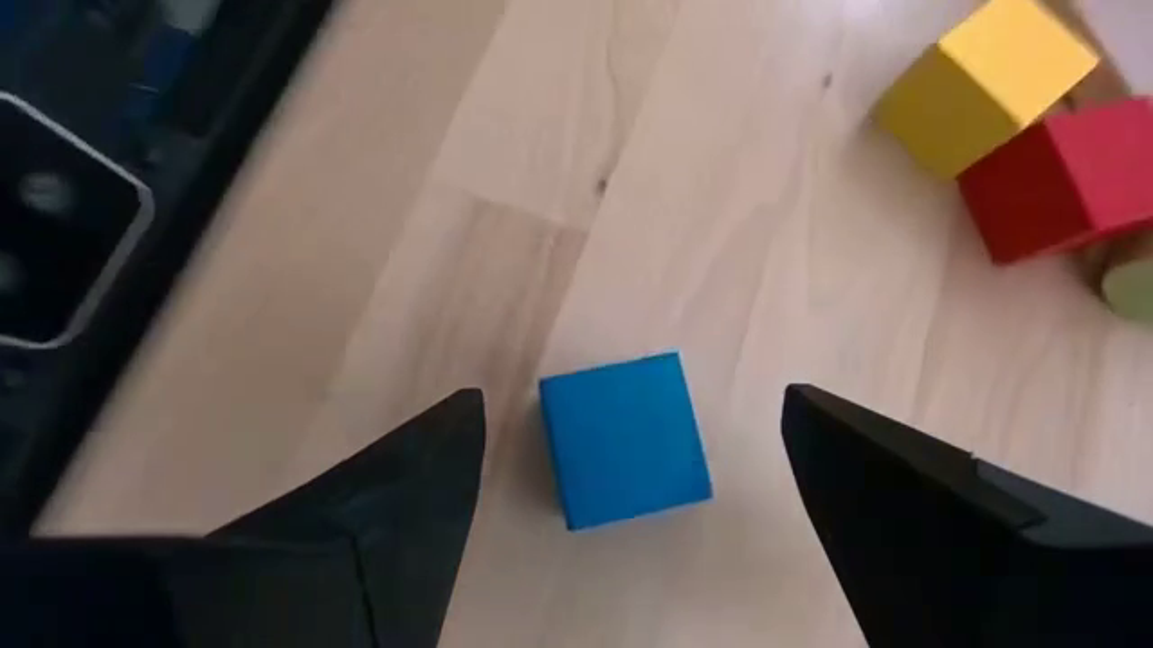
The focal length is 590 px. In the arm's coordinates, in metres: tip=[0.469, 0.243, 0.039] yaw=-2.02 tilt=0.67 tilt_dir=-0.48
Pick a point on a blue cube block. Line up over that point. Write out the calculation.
Blue cube block: pixel (622, 441)
Where the gripper would land: (631, 426)
Gap right in the picture ~ -0.002 m
Gap up in the picture ~ -0.003 m
Picture right, in the arm's axes = (cos(yaw), sin(yaw)) = (cos(-2.02), sin(-2.02)) = (-0.434, -0.901)
Picture up, in the arm's axes = (-sin(yaw), cos(yaw)) = (0.901, -0.434)
Move = gap right * picture right + gap up * picture up = -0.002 * (-0.434, -0.901) + (-0.003) * (0.901, -0.434) = (-0.002, 0.003) m
New position = tip + move = (0.469, 0.243) + (-0.002, 0.003) = (0.467, 0.246) m
Distance to move = sqrt((-0.002)**2 + 0.003**2) = 0.004 m
Lined up before the move (within 0.02 m)? 0.004 < 0.02, so yes
